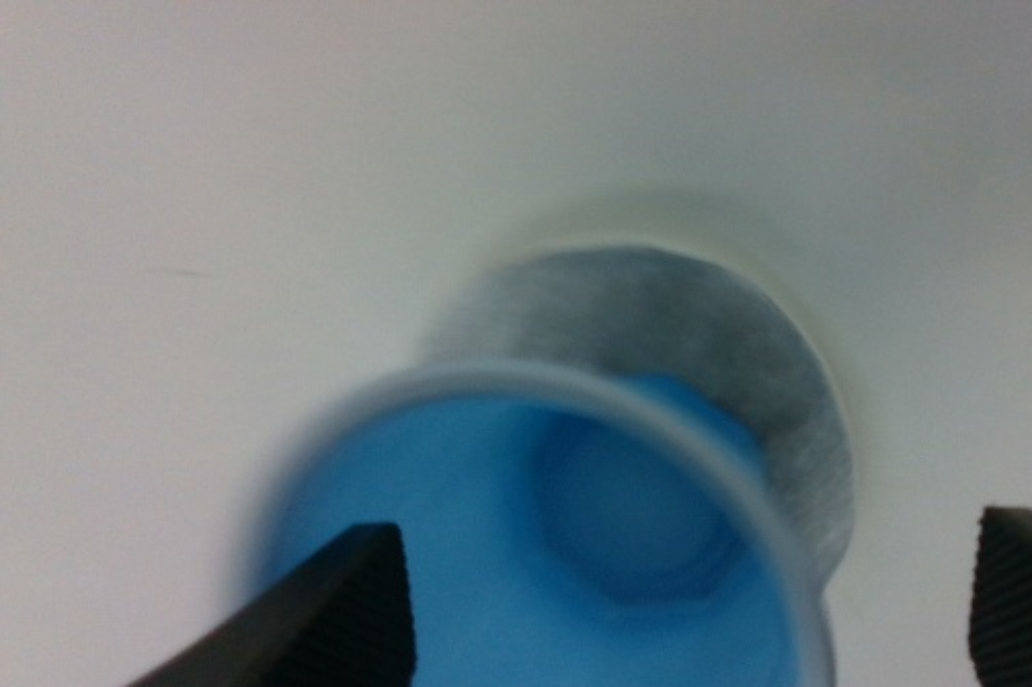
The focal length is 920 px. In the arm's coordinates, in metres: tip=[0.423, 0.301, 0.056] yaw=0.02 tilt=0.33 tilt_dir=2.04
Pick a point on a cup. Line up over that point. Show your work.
Cup: at (596, 511)
Where the gripper would land: (729, 534)
Error right in the image ≈ -0.025 m
Error up in the image ≈ 0.003 m
Image right, in the arm's axes = (cos(yaw), sin(yaw)) = (cos(0.02), sin(0.02)) = (1.000, 0.020)
Image up, in the arm's axes = (-sin(yaw), cos(yaw)) = (-0.020, 1.000)
Move = error right * image right + error up * image up = -0.025 * (1.000, 0.020) + 0.003 * (-0.020, 1.000) = (-0.025, 0.003) m
New position = tip + move = (0.423, 0.301) + (-0.025, 0.003) = (0.398, 0.304) m
Distance to move = sqrt((-0.025)^2 + 0.003^2) = 0.025 m
Lined up already (within 0.02 m)? 0.025 >= 0.02, so no
